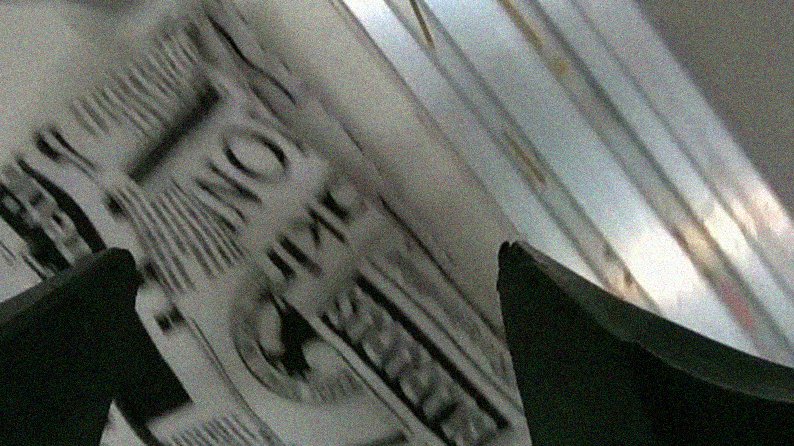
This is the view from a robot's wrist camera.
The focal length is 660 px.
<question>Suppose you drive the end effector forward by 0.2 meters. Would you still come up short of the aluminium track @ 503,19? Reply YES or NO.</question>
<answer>NO</answer>
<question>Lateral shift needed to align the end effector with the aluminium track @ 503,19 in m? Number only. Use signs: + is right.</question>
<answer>+0.062</answer>
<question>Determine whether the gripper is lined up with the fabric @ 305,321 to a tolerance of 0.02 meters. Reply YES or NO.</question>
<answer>NO</answer>
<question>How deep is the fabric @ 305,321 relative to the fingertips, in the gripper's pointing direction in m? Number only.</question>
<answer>0.012</answer>
